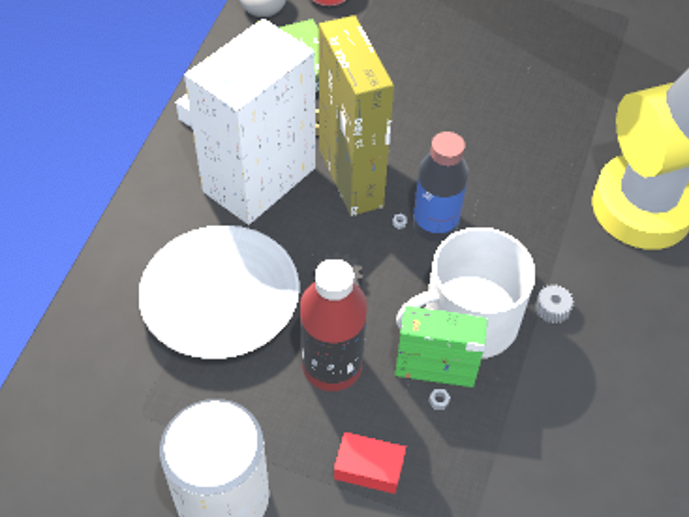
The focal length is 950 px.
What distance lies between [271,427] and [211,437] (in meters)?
0.13

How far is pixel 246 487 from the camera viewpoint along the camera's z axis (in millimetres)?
707

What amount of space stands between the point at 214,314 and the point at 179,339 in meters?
0.04

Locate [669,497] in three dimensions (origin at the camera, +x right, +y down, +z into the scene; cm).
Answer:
(27.7, 20.4, 80.0)

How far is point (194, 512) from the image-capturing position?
2.374 feet

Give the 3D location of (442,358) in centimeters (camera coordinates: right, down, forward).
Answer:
(8.4, 8.6, 82.0)

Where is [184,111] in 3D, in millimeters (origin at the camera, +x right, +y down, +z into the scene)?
(-165, -153, 1010)

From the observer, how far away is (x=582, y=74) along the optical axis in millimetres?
1086

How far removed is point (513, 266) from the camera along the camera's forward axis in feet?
2.86

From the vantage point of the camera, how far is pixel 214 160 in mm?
910

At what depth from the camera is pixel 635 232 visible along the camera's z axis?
92.6 cm

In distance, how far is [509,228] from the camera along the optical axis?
0.96 metres

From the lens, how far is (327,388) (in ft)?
2.78

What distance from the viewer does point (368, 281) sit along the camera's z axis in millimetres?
918
